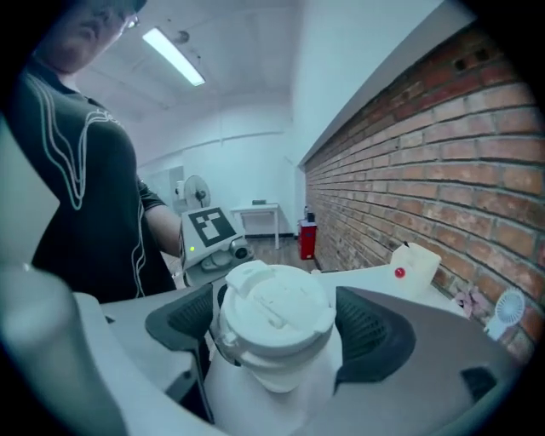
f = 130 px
The lid located at [272, 312] lies at roughly 8.2 cm from the camera.
A string stretched from the point at [197, 135] to the point at [238, 293] would measure 327.3 cm.
The camera's distance to the point at [197, 135] is greater than its distance to the point at [238, 293] by 213.7 cm.
The point at [197, 169] appears at a camera distance of 243.0 cm.
Measured from the camera, the closer of the point at [249, 203] and the point at [312, 293] is the point at [312, 293].
Checking the point at [282, 294] against the point at [307, 141], the farther from the camera turns out to be the point at [307, 141].
